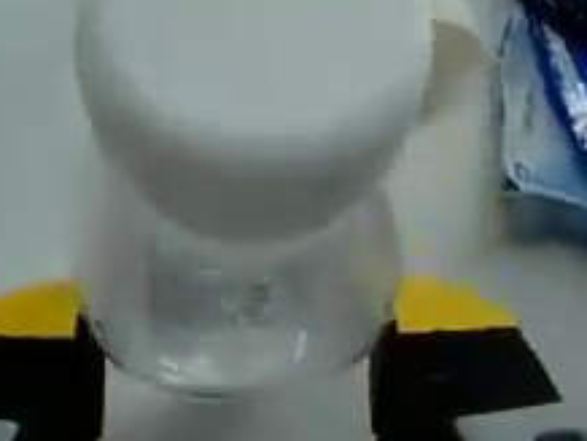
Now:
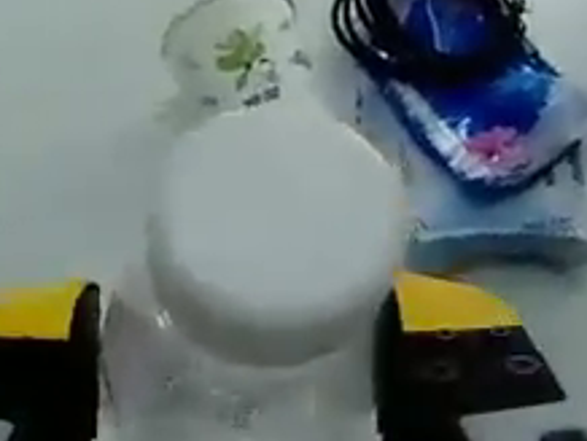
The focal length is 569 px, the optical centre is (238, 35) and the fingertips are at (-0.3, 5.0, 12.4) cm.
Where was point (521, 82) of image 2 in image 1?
out of view
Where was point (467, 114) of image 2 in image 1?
out of view
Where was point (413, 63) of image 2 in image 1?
[569, 13]
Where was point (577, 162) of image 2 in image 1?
out of view
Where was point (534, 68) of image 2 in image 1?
out of view
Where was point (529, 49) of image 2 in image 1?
out of view
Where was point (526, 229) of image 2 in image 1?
out of view
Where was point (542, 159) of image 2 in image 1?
out of view
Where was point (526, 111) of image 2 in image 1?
out of view
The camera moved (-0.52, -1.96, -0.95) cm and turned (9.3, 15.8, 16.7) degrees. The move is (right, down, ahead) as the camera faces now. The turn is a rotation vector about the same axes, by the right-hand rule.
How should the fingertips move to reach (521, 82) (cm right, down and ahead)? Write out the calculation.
In image 1: out of view, so can't triangulate
Depth ≈ 26.5 cm
Right of the camera ≈ 14.5 cm
Down from the camera ≈ 2.4 cm
Offset = (right, down, depth) - fingertips = (14.5, 2.4, 26.5) - (-0.3, 5.0, 12.4) = (14.8, -2.6, 14.1) cm
If I closed now, would that point be between the fingertips? no
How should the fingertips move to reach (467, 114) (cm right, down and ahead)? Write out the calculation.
In image 1: out of view, so can't triangulate
Depth ≈ 28.2 cm
Right of the camera ≈ 12.1 cm
Down from the camera ≈ 4.2 cm
Offset = (right, down, depth) - fingertips = (12.1, 4.2, 28.2) - (-0.3, 5.0, 12.4) = (12.4, -0.8, 15.8) cm
If I closed now, would that point be between the fingertips? no
